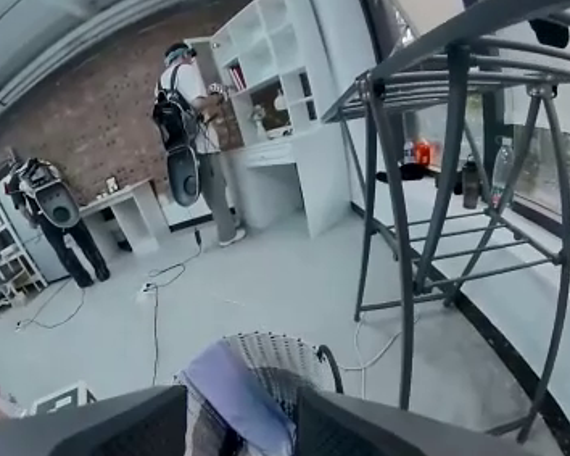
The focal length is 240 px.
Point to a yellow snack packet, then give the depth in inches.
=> no yellow snack packet in view
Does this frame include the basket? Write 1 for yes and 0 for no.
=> 1
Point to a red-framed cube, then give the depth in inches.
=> not in this picture
